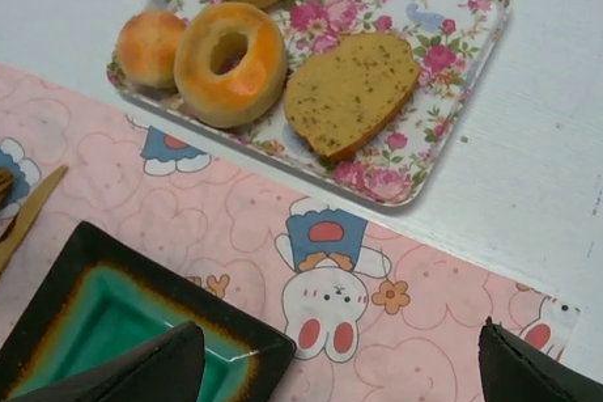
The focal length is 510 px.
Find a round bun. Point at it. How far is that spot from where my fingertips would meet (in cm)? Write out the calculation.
Where the fingertips would meet: pixel (340, 336), depth ≈ 14.9 cm
Round bun: pixel (226, 97), depth ≈ 39.0 cm
Ahead = object depth - fingertip depth = 39.0 - 14.9 = 24.1 cm
Right of the fingertips ≈ -9.7 cm
Down from the fingertips ≈ -15.5 cm
Straight-line distance = √(ahead² + right² + down²) = √(24.1² + (-9.7)² + (-15.5)²) = 30.3 cm
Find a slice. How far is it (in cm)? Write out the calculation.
Location: (345, 93)
Opposite edges: (301, 135), (403, 39)
Size in the image = √((403 - 301)² + (135 - 39)²) = 140 px
Actual size ≈ 11.0 cm
Distance = focal length × actual size / size in the image = 510 × 11.0 / 140 = 40.1 cm
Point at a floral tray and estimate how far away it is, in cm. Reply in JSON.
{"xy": [447, 8], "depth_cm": 42.3}
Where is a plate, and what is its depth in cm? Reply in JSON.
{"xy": [105, 297], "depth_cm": 39.8}
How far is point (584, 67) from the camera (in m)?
0.403
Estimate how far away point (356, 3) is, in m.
0.433
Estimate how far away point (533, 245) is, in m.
0.380
